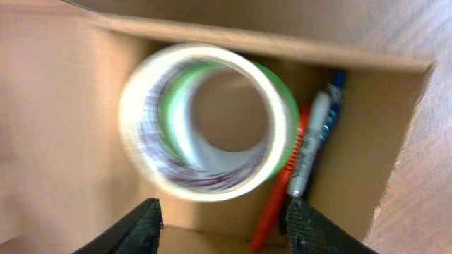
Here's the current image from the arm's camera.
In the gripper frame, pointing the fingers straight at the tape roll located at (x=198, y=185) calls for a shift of 18 millimeters to the left and 28 millimeters down.
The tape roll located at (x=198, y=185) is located 57 millimeters from the end effector's fingertips.
